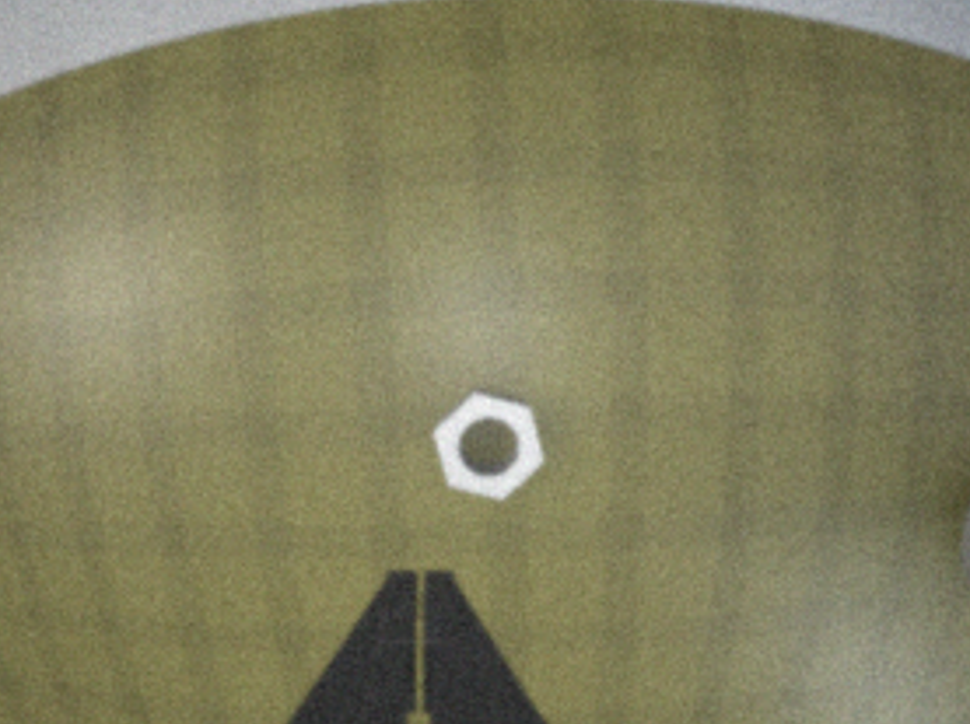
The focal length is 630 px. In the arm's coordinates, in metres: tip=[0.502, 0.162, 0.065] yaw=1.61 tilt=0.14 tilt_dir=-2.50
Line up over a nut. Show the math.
Nut: at (488, 473)
Where the gripper would land: (447, 462)
Error right in the image ≈ 0.017 m
Error up in the image ≈ -0.006 m
Image right, in the arm's axes = (cos(yaw), sin(yaw)) = (cos(1.61), sin(1.61)) = (-0.039, 0.999)
Image up, in the arm's axes = (-sin(yaw), cos(yaw)) = (-0.999, -0.039)
Move = error right × image right + error up × image up = 0.017 × (-0.039, 0.999) + (-0.006) × (-0.999, -0.039) = (0.005, 0.017) m
Target = tip + move = (0.502, 0.162) + (0.005, 0.017) = (0.507, 0.179) m
Distance to move = √(0.005² + 0.017²) = 0.018 m
Lined up already (within 0.02 m)? 0.018 < 0.02, so yes
